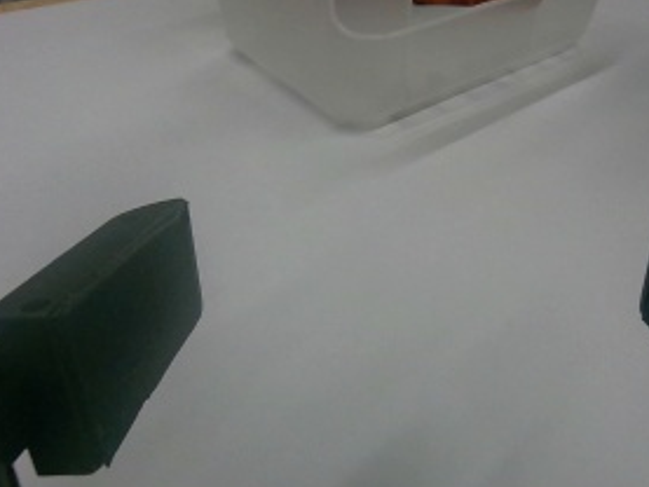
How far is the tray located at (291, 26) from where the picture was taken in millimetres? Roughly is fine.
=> 256 millimetres
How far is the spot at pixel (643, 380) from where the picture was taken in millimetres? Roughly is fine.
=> 150 millimetres
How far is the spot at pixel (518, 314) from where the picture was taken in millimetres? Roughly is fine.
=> 170 millimetres
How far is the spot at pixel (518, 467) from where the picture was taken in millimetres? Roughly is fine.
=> 132 millimetres
